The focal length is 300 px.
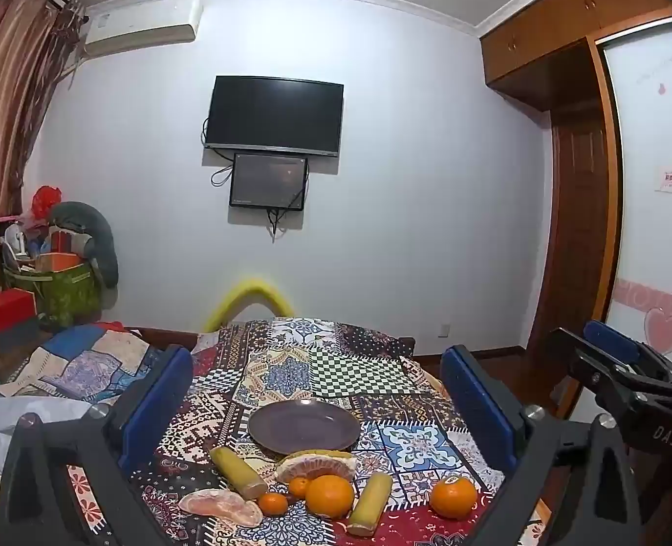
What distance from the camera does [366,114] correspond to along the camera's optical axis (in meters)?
1.583

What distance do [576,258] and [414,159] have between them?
4.533 ft

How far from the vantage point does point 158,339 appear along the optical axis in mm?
989

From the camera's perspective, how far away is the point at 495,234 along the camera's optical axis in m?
1.908

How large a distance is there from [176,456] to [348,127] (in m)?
1.694

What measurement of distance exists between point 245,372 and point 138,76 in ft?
6.092

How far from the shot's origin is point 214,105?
4.428 feet

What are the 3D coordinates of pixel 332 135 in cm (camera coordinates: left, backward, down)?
(1.4, -151.1, -74.3)

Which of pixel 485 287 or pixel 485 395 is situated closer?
pixel 485 395

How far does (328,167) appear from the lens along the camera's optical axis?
63.31 inches

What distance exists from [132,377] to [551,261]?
8.596ft

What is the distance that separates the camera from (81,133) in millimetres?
1242

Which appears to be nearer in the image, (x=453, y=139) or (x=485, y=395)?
(x=485, y=395)

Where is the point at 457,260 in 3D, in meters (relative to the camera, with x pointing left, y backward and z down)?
(-0.805, -1.883, -0.076)

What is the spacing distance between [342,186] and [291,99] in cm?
57.2

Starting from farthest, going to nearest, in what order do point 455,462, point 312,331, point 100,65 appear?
1. point 100,65
2. point 312,331
3. point 455,462

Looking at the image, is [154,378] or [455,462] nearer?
[154,378]

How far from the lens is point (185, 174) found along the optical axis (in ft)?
4.798

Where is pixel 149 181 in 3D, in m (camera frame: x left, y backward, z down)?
(1.059, -1.421, -0.518)

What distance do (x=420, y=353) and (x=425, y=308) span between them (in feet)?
1.092

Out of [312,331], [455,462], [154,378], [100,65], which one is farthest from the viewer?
[100,65]

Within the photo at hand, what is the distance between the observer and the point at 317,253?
169.6 centimetres

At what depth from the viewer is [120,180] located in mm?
1376
